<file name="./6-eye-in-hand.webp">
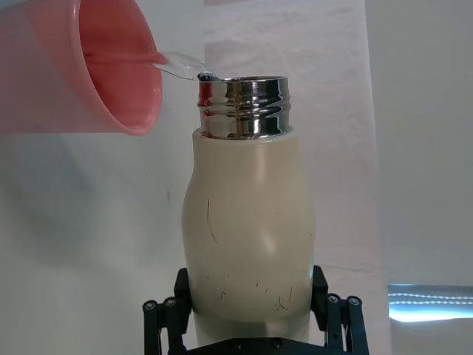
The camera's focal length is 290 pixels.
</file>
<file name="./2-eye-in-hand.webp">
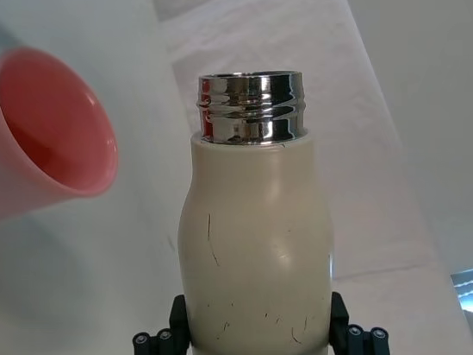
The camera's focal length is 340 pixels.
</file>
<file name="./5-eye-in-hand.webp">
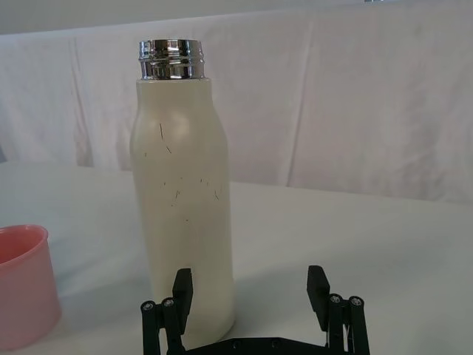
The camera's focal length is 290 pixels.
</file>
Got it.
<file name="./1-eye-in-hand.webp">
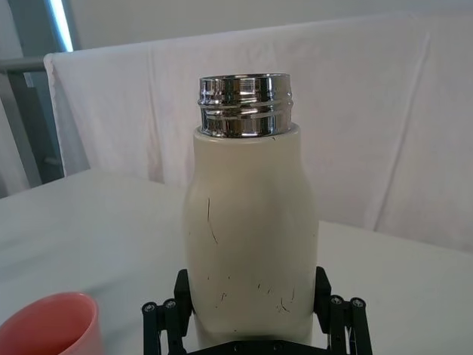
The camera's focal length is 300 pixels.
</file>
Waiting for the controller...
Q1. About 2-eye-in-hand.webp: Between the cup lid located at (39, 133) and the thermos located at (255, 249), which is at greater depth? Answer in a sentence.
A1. It's the cup lid.

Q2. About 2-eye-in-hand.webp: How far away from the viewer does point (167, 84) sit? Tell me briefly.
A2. Depth: 53.6 centimetres.

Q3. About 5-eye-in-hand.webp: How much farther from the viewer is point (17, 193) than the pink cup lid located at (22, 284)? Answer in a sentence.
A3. It's 33.4 centimetres deeper.

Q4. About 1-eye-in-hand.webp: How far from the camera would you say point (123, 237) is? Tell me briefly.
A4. Around 47.7 centimetres.

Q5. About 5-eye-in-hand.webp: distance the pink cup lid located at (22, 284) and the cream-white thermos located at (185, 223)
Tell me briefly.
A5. Just about 14.5 centimetres.

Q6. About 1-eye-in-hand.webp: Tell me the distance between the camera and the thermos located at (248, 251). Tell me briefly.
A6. 12.2 centimetres, roughly.

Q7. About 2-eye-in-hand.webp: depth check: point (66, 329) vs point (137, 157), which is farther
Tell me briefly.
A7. Point (137, 157), by depth.

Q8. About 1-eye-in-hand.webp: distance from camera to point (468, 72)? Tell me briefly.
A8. About 37.5 centimetres from the camera.

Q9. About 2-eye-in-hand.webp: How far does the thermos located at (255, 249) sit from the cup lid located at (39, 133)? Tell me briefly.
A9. Approximately 13.6 centimetres.

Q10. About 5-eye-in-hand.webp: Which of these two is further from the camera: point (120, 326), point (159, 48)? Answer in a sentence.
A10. I'd go with point (120, 326).

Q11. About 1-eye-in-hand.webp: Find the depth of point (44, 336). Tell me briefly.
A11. 23.2 centimetres.

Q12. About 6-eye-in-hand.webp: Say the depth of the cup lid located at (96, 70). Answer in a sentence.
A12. I'd estimate 16.2 centimetres.

